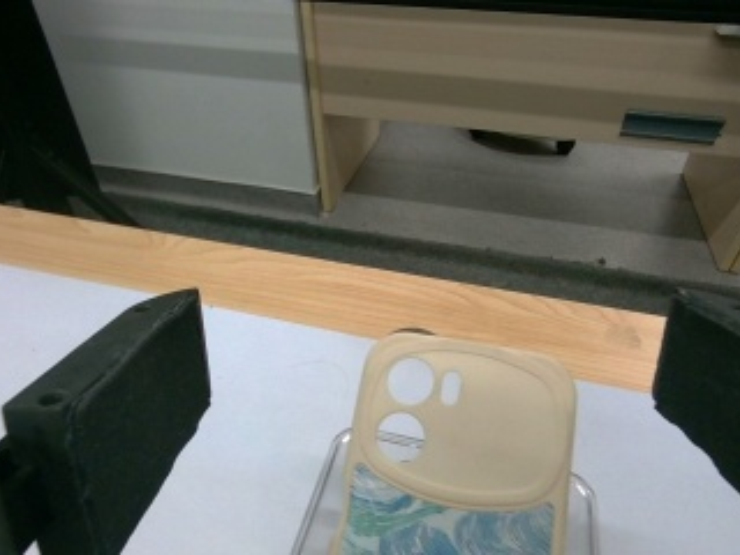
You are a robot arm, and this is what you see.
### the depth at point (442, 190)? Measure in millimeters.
Around 1710 mm

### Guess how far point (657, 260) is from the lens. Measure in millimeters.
Around 1397 mm

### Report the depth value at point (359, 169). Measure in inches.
Around 72.5 in

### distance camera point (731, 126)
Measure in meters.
Around 1.116 m

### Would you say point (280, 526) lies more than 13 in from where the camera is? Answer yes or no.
No

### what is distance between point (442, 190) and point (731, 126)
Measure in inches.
Around 32.8 in

